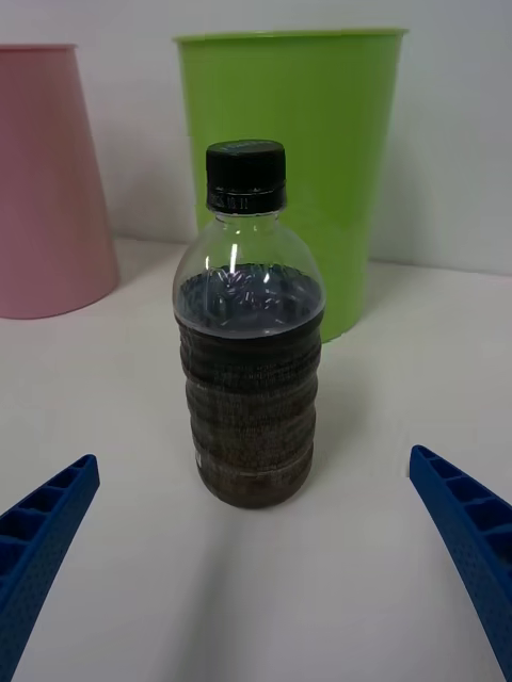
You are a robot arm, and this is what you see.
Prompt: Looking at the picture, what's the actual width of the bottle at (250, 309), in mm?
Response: That'd be about 62 mm.

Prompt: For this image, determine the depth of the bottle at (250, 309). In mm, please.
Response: Estimated at 166 mm.

